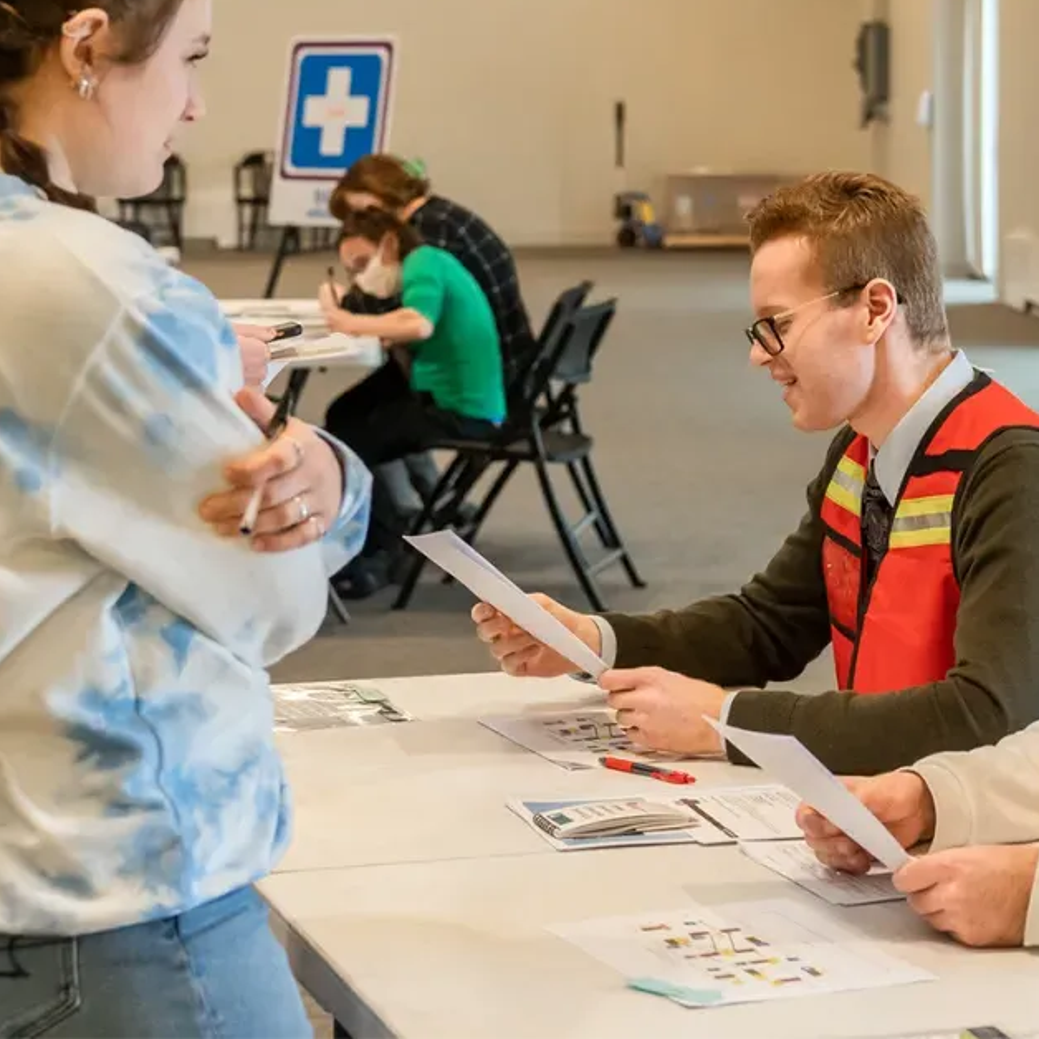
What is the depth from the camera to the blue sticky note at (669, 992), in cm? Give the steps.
Edge pixels: (626, 983), (720, 1002)
Actual span parallel to the image plane ≈ 7.2 cm
Apparent span = √((720 − 626)² + (1002 − 983)²) = 96 px
Focal length ≈ 2200 px
Distance from the camera = focal length × actual span ÷ apparent span = 2200 × 7.2 ÷ 96 = 165.0 cm
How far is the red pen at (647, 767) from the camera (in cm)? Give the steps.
Edge pixels: (599, 759), (695, 781)
Actual span parallel to the image plane ≈ 10.3 cm
Apparent span = √((695 − 599)² + (781 − 759)²) = 98 px
Distance from the camera = focal length × actual span ÷ apparent span = 2200 × 10.3 ÷ 98 = 231.2 cm
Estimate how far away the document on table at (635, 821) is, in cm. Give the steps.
Edge pixels: (511, 807), (733, 841)
Actual span parallel to the image plane ≈ 21.2 cm
Apparent span = √((733 − 511)² + (841 − 807)²) = 225 px
Distance from the camera = focal length × actual span ÷ apparent span = 2200 × 21.2 ÷ 225 = 207.3 cm
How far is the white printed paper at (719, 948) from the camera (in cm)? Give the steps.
Edge pixels: (556, 929), (928, 979)
Actual span parallel to the image plane ≈ 29.6 cm
Apparent span = √((928 − 556)² + (979 − 929)²) = 375 px
Distance from the camera = focal length × actual span ÷ apparent span = 2200 × 29.6 ÷ 375 = 173.7 cm
